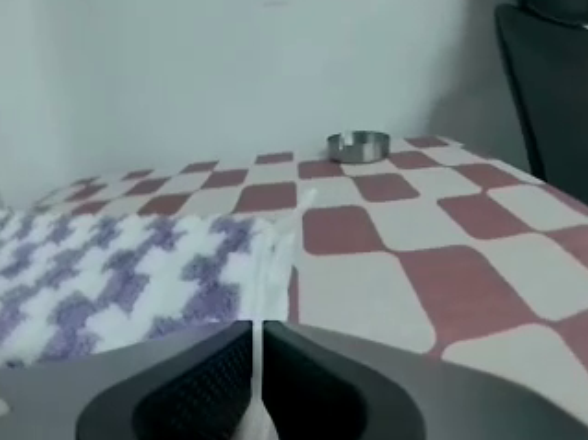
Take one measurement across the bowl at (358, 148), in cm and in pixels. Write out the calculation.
True size ≈ 9.3 cm
Edge pixels: (327, 147), (388, 147)
Size in the image = 388 − 327 = 61 px
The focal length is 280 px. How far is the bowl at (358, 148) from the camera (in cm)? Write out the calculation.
Depth = focal length × true size ÷ size in the image = 280 × 9.3 ÷ 61 = 42.7 cm
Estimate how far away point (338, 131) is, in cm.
54.3
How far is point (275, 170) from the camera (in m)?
0.427
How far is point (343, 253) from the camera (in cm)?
20.7
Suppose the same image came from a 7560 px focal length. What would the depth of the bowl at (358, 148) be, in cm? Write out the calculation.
Depth = focal length × true size ÷ size in the image = 7560 × 9.3 ÷ 61 = 1152.6 cm
